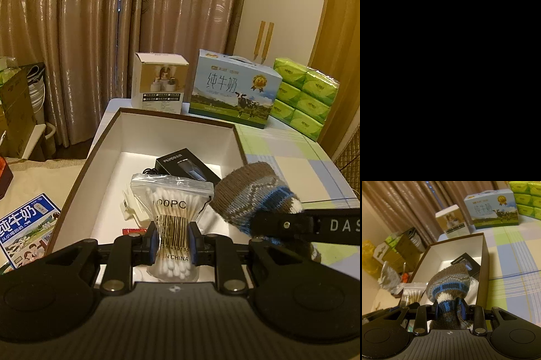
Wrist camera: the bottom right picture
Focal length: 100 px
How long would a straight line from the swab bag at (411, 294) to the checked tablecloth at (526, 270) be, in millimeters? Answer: Close to 362 millimeters.
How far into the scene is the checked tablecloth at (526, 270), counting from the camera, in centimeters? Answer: 29.6 centimeters.
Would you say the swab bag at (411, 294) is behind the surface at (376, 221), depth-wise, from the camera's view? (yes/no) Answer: no
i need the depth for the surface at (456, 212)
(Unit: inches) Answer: The surface at (456, 212) sits about 18.4 inches away.
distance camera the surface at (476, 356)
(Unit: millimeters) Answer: About 35 millimeters.
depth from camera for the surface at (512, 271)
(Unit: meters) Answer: The depth is 0.322 meters.
